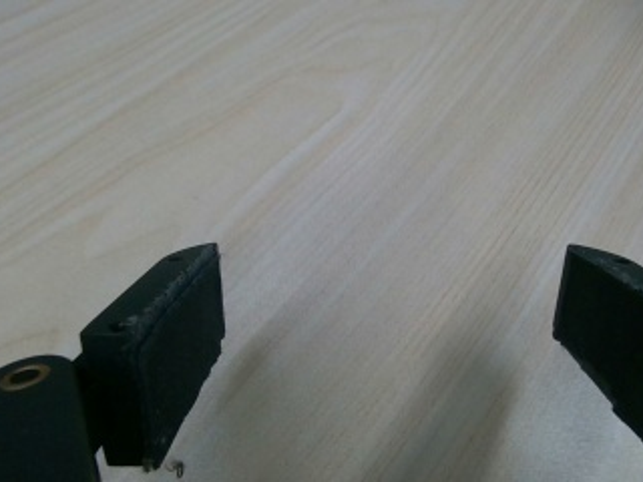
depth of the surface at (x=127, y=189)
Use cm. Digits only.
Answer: 14.2
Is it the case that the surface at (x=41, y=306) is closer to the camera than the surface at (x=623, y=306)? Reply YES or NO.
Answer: NO
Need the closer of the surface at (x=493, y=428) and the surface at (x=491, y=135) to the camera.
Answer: surface at (x=493, y=428)
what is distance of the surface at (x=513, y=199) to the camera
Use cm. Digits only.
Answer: 13.8
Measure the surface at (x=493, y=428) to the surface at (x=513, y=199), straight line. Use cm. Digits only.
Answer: 7.1
